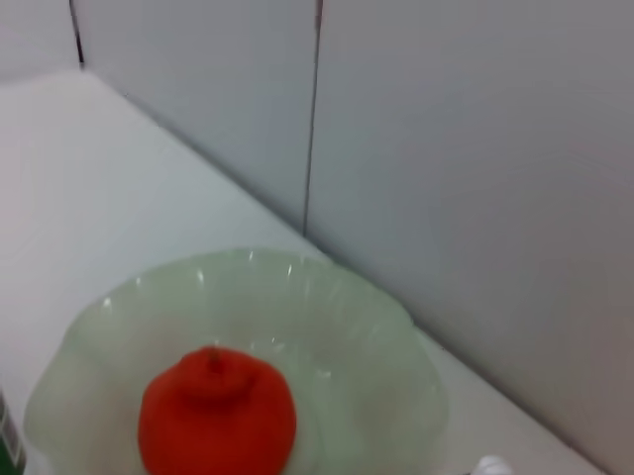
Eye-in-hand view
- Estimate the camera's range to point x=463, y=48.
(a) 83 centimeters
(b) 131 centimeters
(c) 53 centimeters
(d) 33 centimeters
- d
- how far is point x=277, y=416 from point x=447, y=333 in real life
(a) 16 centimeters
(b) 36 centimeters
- a
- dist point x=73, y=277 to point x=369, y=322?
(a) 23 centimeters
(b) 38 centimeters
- a
